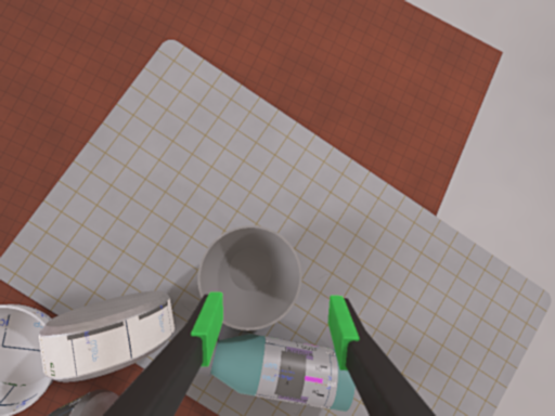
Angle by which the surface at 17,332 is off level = 0°
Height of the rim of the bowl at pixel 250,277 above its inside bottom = 4.0 cm
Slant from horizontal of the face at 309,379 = 14°
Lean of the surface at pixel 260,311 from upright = 26°
